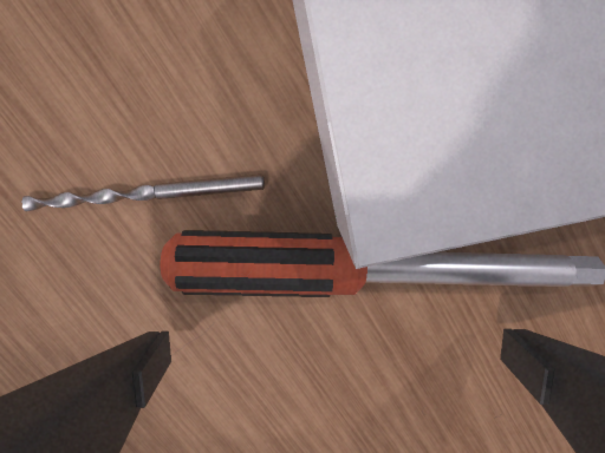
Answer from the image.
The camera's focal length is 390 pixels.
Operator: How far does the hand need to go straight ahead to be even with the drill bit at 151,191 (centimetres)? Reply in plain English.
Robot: The drill bit at 151,191 lies ahead of the gripper tips, along the gripper axis, by 0.6 centimetres.
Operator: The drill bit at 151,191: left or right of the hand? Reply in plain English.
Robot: Aligning the TCP with the drill bit at 151,191 requires a shift to the left.
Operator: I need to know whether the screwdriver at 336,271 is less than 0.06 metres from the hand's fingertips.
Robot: Yes.
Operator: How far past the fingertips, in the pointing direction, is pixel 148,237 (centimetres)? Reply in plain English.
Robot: Looking down the gripper's axis, the fingertips are behind pixel 148,237 by 1.1 centimetres.
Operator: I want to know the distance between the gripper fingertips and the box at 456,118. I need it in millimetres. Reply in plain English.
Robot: Measured from the fingertips, the box at 456,118 is 75 millimetres away.
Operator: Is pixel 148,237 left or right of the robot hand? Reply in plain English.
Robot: Relative to the end effector, pixel 148,237 falls on the left.
